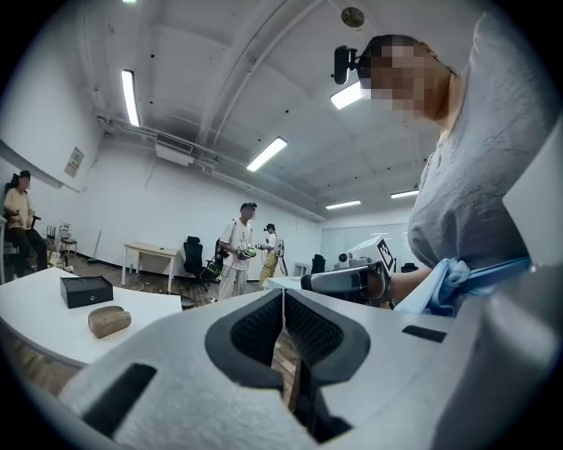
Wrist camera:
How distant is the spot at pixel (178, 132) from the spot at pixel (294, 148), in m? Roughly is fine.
Somewhere around 2.9 meters.
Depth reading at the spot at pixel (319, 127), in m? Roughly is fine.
It's about 2.4 meters away.
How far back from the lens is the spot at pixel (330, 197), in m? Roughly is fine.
About 5.3 meters from the camera.
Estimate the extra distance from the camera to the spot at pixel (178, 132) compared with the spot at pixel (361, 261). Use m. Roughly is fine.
That's about 2.2 meters.
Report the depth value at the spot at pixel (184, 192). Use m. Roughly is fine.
Close to 3.0 meters.
